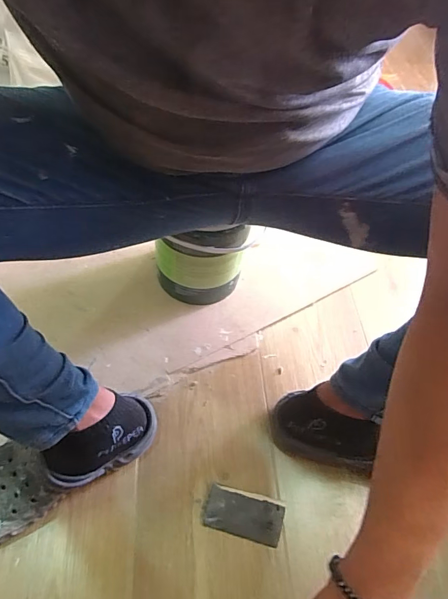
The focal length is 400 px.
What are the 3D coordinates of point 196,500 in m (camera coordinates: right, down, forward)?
(-0.039, 0.282, 0.561)

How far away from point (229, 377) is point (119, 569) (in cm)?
30.7

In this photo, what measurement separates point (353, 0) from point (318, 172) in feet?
0.70

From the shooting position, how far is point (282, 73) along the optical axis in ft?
0.80

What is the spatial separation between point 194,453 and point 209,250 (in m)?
0.31

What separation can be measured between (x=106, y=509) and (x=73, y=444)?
0.468 feet

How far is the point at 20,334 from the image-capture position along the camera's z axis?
369 millimetres

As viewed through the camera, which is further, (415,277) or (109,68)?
(415,277)

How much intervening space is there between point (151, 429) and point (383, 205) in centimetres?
42.4

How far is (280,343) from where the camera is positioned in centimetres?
72.1

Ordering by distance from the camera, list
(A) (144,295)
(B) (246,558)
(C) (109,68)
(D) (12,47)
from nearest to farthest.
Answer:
(C) (109,68), (B) (246,558), (A) (144,295), (D) (12,47)

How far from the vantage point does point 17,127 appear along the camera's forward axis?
310 millimetres

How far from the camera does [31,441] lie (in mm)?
427

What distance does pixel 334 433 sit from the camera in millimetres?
544

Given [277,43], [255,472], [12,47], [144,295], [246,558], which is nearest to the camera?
[277,43]

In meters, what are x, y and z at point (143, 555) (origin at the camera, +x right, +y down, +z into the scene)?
(-0.106, 0.333, 0.516)

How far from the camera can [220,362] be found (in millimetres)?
685

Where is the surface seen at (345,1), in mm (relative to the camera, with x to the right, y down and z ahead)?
(56, -137, 184)

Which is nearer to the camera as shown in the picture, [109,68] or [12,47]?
[109,68]

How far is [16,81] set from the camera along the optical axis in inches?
33.53

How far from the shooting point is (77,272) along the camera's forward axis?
76.0cm

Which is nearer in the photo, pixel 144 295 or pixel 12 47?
pixel 144 295

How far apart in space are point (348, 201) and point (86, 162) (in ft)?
0.82
